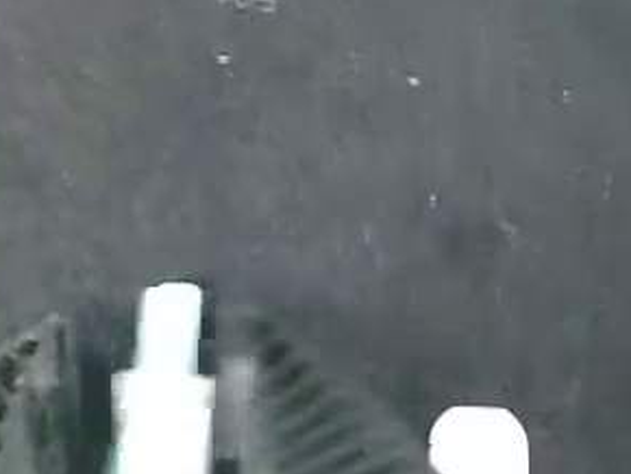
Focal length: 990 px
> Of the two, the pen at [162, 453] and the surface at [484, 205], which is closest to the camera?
the pen at [162, 453]
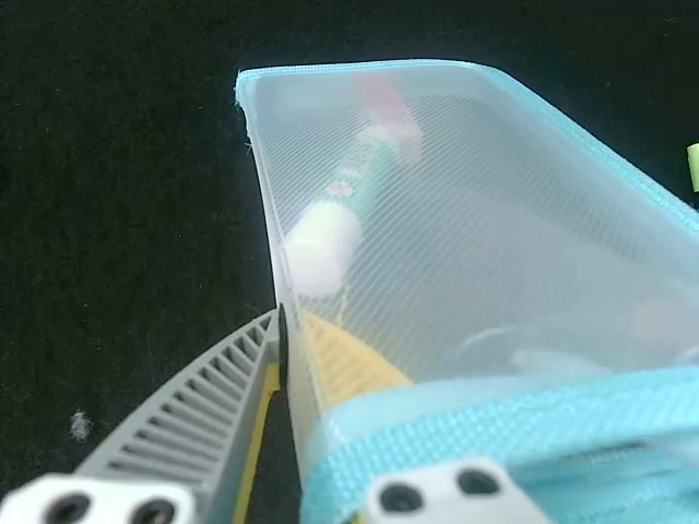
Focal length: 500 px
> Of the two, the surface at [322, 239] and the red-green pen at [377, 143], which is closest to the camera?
the surface at [322, 239]
